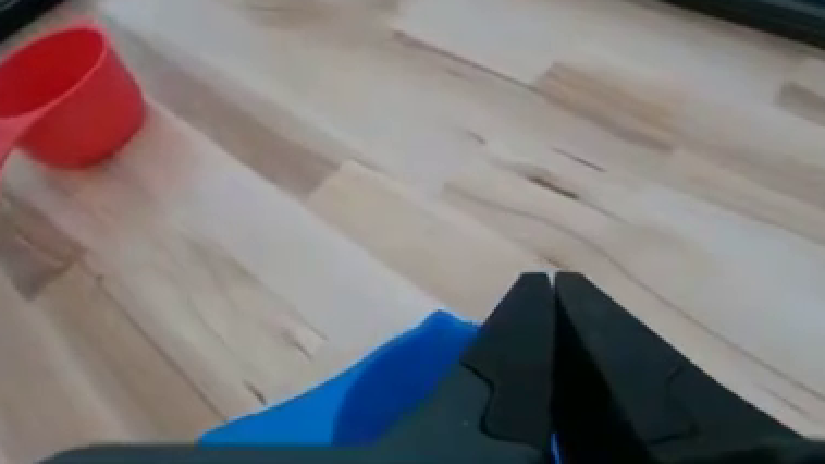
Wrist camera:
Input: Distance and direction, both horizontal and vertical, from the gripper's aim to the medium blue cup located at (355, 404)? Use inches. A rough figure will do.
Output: Left by 2 inches; down by 4 inches.
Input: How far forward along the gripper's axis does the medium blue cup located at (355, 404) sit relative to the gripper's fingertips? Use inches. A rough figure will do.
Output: 4 inches.
